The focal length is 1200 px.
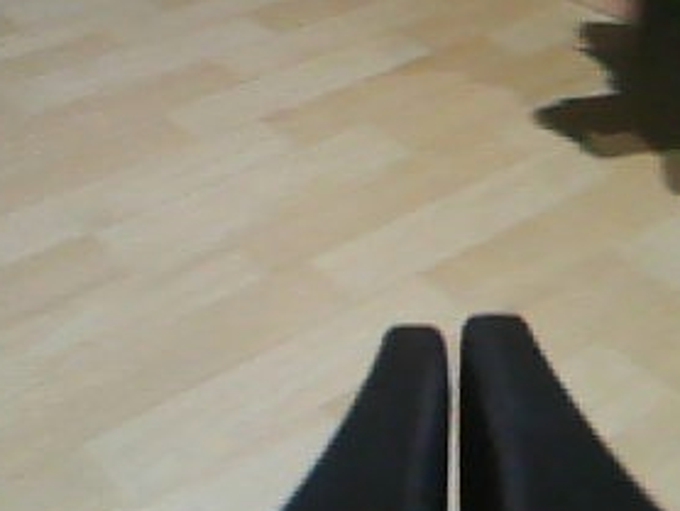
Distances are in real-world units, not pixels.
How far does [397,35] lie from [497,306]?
82.3 cm

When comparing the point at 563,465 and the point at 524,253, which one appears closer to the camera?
the point at 563,465

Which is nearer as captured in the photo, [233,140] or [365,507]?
[365,507]

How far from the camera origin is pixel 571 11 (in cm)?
230.1

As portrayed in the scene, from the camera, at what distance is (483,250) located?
1.698 m

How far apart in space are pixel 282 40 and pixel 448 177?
22.22 inches

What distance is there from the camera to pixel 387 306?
1.607m

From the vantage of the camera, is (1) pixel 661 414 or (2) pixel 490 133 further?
(2) pixel 490 133

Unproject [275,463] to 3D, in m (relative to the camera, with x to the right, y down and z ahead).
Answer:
(-0.069, 0.228, 1.401)

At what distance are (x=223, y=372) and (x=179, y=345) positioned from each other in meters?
0.079

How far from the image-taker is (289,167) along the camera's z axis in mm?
1897

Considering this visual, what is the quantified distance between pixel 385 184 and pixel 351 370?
0.417 m

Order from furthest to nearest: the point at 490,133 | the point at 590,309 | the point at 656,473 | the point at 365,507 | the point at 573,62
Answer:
1. the point at 573,62
2. the point at 490,133
3. the point at 590,309
4. the point at 656,473
5. the point at 365,507

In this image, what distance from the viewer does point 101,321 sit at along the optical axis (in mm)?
1619

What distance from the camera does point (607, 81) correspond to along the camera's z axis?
2062 mm

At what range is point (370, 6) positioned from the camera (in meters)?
2.363

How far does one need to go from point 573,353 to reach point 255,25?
107.0cm

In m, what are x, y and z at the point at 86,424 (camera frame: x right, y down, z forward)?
(-0.287, 0.190, 1.466)

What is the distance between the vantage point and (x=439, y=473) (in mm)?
92

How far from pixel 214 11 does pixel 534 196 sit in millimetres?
877

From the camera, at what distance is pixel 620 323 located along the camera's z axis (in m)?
1.559

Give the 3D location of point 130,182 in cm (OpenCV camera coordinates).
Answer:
(-31.6, -11.3, 188.3)

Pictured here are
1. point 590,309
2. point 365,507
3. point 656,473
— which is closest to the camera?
point 365,507
